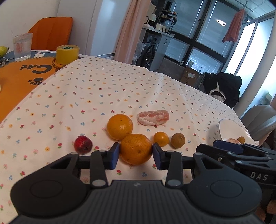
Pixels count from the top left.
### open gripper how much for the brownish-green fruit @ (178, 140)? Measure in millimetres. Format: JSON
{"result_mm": 28}

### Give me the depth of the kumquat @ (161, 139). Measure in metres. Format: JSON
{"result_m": 0.201}

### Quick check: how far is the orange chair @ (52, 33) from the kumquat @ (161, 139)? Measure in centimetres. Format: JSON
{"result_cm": 106.1}

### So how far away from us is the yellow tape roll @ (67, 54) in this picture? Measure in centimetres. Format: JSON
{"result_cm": 32.4}

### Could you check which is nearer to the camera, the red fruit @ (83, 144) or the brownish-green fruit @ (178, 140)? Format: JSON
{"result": "red fruit"}

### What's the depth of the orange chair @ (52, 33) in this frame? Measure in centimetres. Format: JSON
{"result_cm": 66.3}

